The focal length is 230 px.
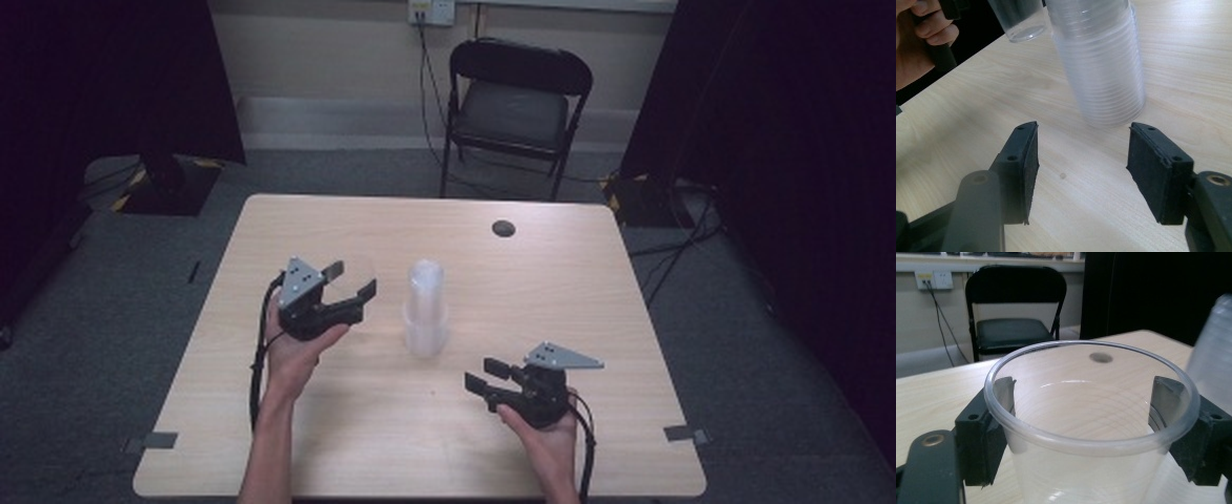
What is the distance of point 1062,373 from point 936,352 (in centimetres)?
142.4

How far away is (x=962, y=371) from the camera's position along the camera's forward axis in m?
0.384

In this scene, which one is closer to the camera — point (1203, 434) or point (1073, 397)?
point (1203, 434)

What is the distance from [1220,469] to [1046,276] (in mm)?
991

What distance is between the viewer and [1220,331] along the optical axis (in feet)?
0.400

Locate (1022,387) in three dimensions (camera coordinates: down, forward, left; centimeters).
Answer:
(0.5, 11.6, 2.1)

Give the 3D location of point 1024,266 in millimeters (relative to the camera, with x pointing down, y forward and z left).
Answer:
(-434, 878, 153)

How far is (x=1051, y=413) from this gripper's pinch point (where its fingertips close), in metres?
0.038

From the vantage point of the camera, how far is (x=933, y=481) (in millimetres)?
50

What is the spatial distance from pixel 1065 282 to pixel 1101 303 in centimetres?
50.6

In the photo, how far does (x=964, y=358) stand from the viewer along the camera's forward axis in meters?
1.398

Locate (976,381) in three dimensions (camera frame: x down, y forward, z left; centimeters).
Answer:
(0.6, 36.1, 14.0)

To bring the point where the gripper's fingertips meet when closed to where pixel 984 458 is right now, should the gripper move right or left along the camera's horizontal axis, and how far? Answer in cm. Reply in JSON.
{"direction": "left", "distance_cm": 3.3}

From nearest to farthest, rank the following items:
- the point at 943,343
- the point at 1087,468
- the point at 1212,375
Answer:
the point at 1087,468
the point at 1212,375
the point at 943,343

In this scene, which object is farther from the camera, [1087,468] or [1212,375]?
[1212,375]

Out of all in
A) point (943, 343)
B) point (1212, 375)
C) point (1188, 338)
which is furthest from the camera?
point (943, 343)

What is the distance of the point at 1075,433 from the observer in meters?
0.158

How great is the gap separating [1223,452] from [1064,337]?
180.4cm

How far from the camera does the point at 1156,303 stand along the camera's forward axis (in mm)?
1215

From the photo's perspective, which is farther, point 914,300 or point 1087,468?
point 914,300

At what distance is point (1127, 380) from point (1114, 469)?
7.3 centimetres

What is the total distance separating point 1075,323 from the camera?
1.864 meters

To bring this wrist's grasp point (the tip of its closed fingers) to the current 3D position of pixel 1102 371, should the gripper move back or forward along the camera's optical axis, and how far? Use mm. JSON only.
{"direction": "forward", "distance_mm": 24}

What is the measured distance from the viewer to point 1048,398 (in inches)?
5.45

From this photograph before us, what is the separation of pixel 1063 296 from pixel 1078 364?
3.283 ft

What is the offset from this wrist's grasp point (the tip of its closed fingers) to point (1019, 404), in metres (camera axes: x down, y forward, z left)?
(0.006, 0.002, 0.030)

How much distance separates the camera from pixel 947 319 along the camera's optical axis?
4.210 feet
